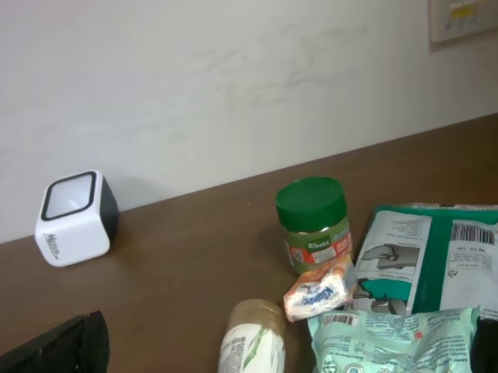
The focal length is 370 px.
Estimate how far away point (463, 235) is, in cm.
35.6
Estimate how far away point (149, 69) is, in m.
0.534
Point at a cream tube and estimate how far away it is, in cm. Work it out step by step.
Position in the image: (252, 362)
Endpoints: (220, 352), (284, 359)
Span in the image = √((284 − 220)² + (359 − 352)²) = 64 px
True span ≈ 4.6 cm
Depth = focal length × true span / span in the image = 370 × 4.6 / 64 = 26.6 cm
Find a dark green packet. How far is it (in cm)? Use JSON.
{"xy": [443, 256], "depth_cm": 33.6}
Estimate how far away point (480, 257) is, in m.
0.324
